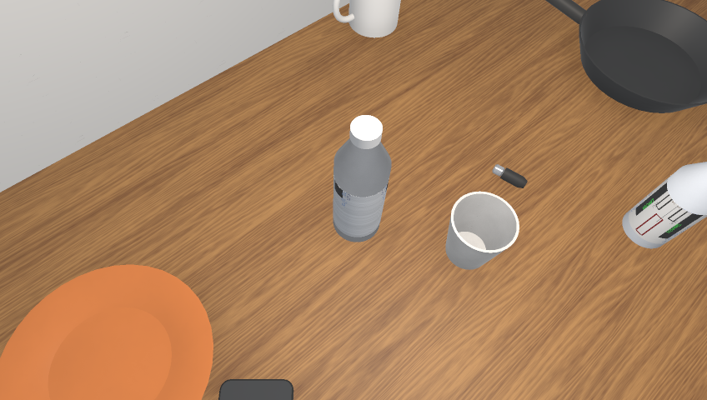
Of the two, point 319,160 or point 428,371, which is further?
point 319,160

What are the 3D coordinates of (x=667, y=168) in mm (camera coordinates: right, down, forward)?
(443, -44, 650)

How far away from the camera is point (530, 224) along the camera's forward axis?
0.60 meters

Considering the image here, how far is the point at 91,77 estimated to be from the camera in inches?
37.60

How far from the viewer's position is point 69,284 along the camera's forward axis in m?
0.52

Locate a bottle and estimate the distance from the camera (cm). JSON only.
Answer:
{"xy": [360, 181], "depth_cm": 45.5}

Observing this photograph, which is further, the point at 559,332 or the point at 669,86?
the point at 669,86

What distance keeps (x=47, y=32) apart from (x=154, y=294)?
614 millimetres

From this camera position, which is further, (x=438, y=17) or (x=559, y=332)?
(x=438, y=17)

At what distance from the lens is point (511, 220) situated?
0.52 m

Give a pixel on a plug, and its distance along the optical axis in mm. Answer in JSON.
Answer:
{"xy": [510, 176], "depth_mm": 614}

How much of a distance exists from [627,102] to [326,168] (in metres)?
0.47

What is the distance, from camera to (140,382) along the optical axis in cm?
48.0

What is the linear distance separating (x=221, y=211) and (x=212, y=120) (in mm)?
150

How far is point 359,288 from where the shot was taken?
0.55 metres

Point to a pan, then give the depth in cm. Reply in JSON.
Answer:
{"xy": [643, 52], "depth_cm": 76.1}

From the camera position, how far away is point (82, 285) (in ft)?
1.70

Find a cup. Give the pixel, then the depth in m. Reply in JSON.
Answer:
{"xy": [480, 229], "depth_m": 0.571}

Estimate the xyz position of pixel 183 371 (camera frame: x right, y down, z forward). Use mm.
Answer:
(-177, 179, 482)

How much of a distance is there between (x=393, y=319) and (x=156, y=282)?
0.27 m

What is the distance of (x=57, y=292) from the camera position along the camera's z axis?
51.1cm
